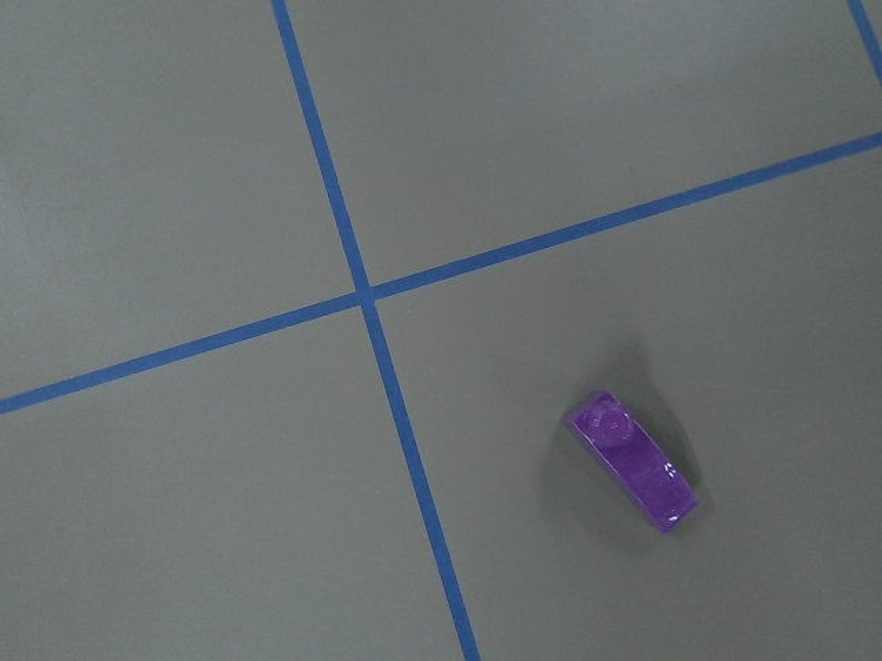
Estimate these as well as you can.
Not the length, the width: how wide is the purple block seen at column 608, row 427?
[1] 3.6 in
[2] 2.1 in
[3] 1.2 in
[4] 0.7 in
[3]
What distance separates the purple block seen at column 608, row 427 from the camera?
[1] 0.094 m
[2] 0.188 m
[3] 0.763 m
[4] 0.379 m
[4]
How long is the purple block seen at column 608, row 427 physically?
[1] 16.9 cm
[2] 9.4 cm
[2]
